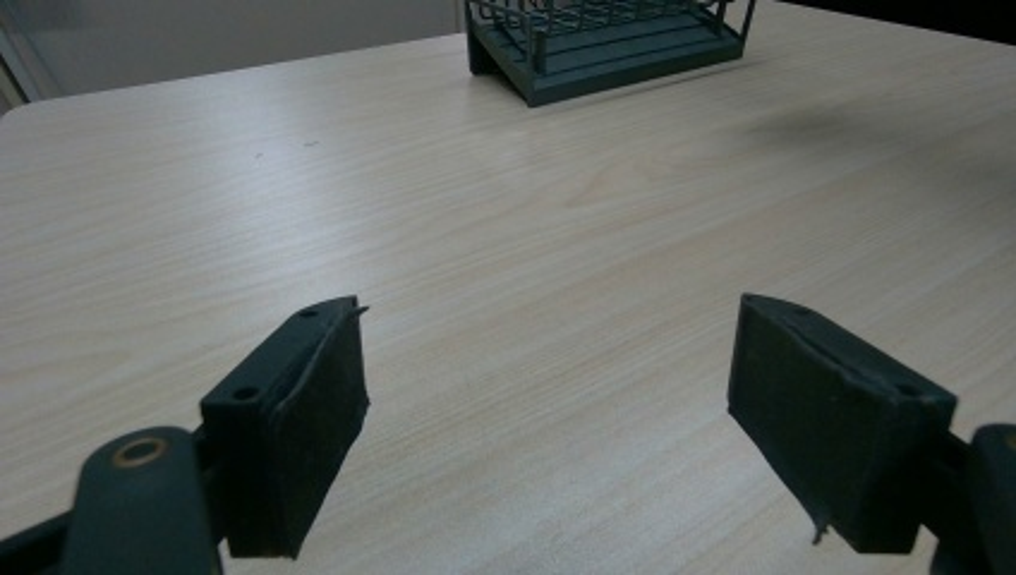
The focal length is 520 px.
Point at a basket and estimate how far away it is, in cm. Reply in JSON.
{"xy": [607, 41], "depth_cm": 45.9}
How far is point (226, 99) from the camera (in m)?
0.430
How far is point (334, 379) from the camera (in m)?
0.079
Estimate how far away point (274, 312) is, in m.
0.226
